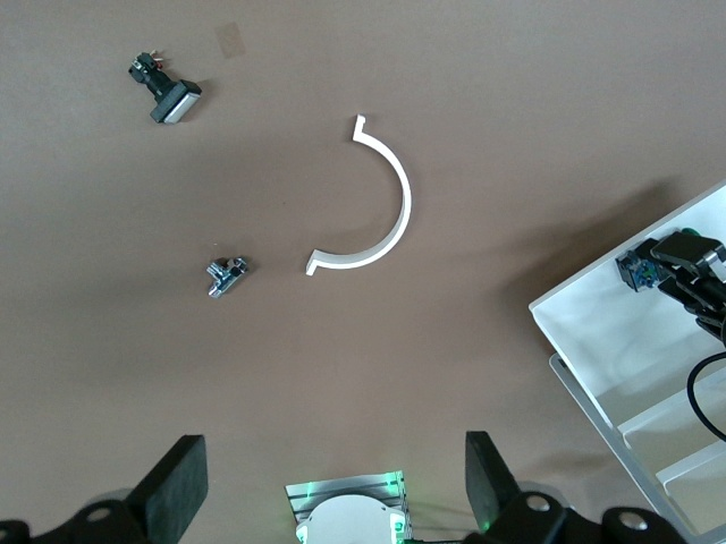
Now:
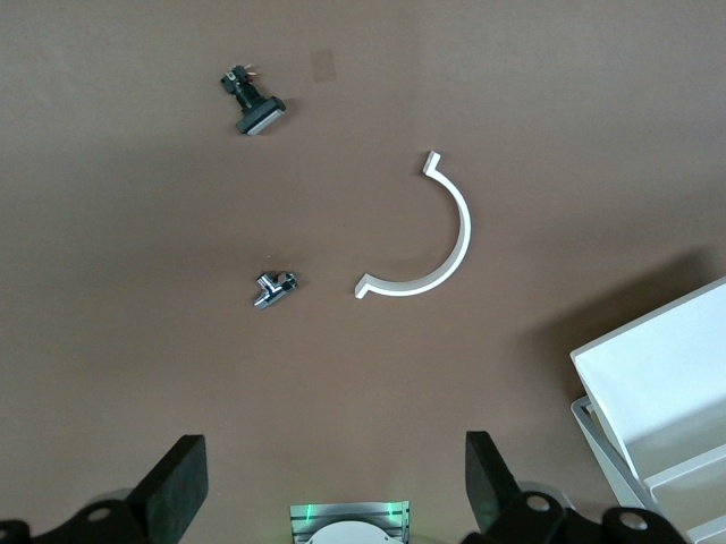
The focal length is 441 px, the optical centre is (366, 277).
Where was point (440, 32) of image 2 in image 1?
out of view
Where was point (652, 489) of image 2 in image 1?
[625, 435]
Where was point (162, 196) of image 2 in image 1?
[98, 197]
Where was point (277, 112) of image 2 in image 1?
[190, 96]
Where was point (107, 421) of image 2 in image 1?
[93, 422]
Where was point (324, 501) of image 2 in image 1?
[319, 478]
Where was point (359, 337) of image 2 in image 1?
[319, 314]
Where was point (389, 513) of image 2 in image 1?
[386, 484]
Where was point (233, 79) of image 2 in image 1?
[139, 68]
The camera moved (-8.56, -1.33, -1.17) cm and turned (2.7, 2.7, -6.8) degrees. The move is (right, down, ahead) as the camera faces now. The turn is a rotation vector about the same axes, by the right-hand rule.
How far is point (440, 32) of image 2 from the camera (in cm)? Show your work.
Match in image 1: out of view, so can't triangulate
Estimated depth: about 44.9 cm
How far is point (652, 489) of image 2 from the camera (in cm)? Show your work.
Match in image 1: (625, 435)
Lens distortion: small
With the camera's turn undone = (625, 435) rotated by (-2.7, -2.7, 6.8) degrees = (581, 483)
Shift in x = 581 - 652 = -71 px
Pixels from centre = 581 - 366 = 215 px
Depth = (focal length * move right - pixels from centre * move ahead) / shift = (441 * (-8.56) - 215 * (-1.17)) / (-71) = (-3774.96 - (-251.55)) / (-71) = -3523.41 / (-71) = 49.6 cm
